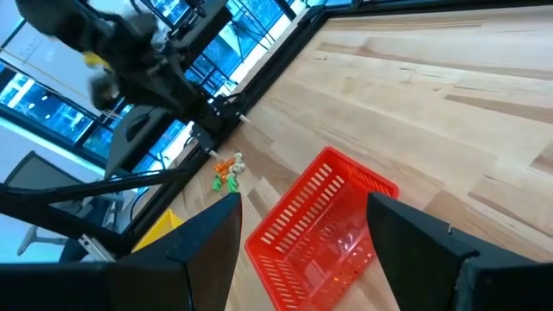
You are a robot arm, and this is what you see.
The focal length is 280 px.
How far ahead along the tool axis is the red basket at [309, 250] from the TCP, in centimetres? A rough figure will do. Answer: 17
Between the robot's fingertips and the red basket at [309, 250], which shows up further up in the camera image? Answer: the robot's fingertips
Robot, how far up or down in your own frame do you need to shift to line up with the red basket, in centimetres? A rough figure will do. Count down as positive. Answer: 16
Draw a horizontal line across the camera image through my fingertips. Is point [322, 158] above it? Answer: yes
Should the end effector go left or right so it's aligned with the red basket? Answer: right
